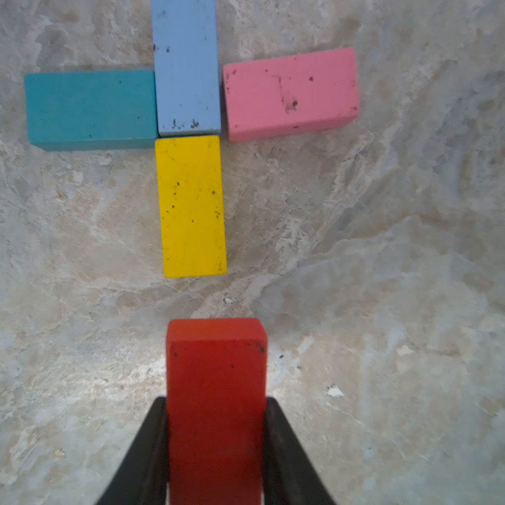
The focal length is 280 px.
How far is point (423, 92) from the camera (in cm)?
14.5
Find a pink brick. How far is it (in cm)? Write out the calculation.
Location: (290, 94)
Opposite edges: (225, 104), (357, 85)
Span in the image = √((357 − 225)² + (104 − 85)²) = 133 px
Actual span ≈ 6.1 cm
Depth = focal length × actual span / span in the image = 280 × 6.1 / 133 = 12.8 cm
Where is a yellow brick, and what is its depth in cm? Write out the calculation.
Location: (192, 205)
Opposite edges: (159, 208), (223, 204)
Span in the image = √((223 − 159)² + (208 − 204)²) = 64 px
Actual span ≈ 3.0 cm
Depth = focal length × actual span / span in the image = 280 × 3.0 / 64 = 13.1 cm
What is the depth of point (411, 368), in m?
0.154
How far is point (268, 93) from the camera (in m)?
0.130
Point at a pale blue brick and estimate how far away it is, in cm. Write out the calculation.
Location: (185, 65)
Opposite edges: (154, 68), (218, 65)
Span in the image = √((218 − 154)² + (68 − 65)²) = 64 px
Actual span ≈ 2.9 cm
Depth = focal length × actual span / span in the image = 280 × 2.9 / 64 = 12.7 cm
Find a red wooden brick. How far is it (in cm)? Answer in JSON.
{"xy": [214, 363], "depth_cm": 8.1}
